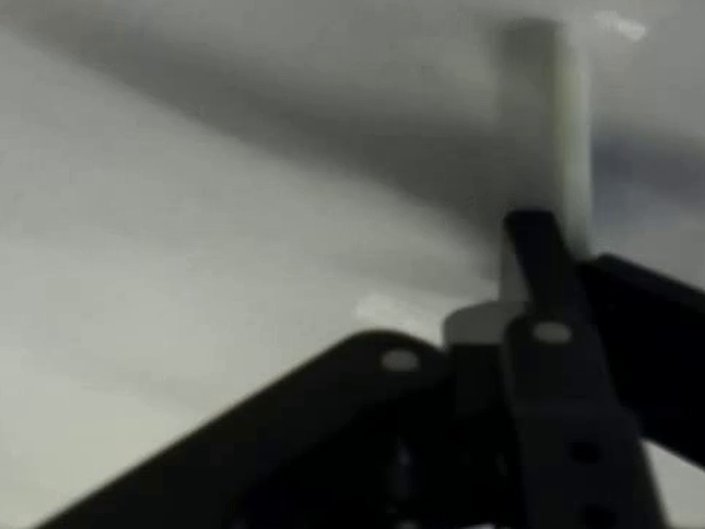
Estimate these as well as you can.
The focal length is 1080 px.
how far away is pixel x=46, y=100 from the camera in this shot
0.159 meters
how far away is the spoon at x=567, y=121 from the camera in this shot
0.151 meters
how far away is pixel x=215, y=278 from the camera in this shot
0.186 meters
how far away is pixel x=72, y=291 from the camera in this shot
0.191 meters
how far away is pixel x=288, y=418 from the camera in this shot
0.110 meters
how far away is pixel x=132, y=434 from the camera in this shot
0.224 meters
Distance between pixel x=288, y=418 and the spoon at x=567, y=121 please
0.066 meters
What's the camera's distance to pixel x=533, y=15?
0.141 meters
